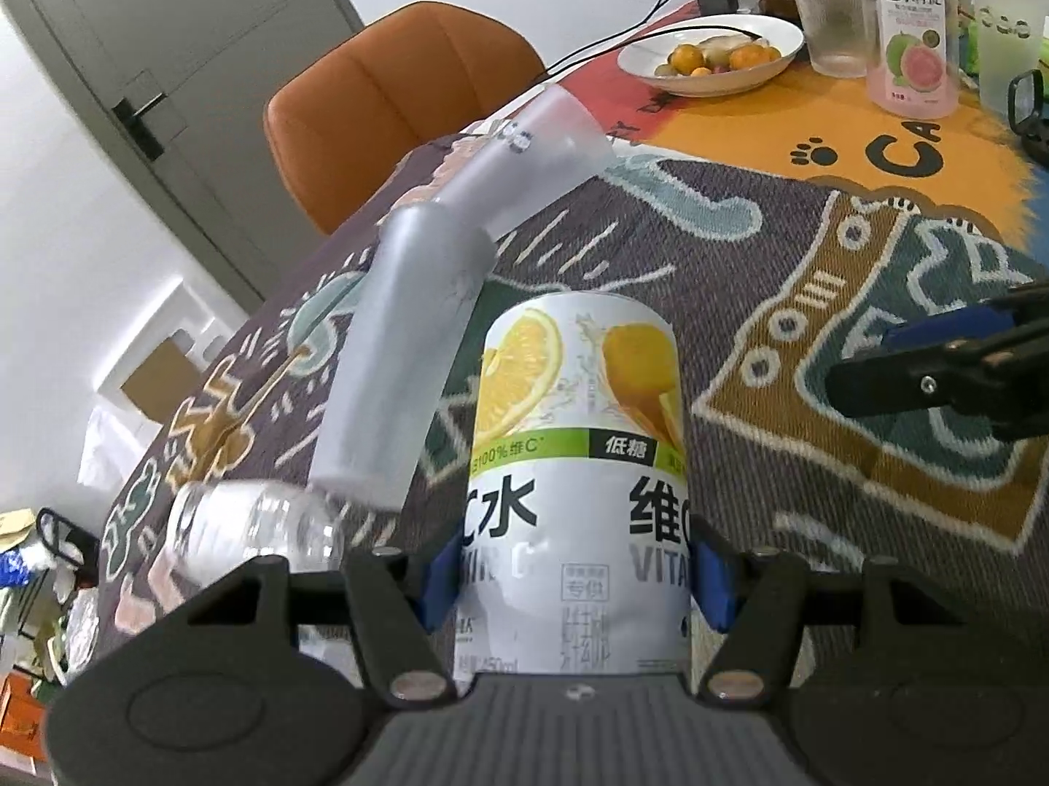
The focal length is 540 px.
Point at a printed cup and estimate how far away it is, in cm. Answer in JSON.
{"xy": [576, 486], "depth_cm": 11.8}
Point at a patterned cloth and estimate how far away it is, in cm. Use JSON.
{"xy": [838, 494], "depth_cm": 22.0}
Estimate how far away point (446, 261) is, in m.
0.33
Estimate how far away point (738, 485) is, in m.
0.24
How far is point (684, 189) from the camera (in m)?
0.35
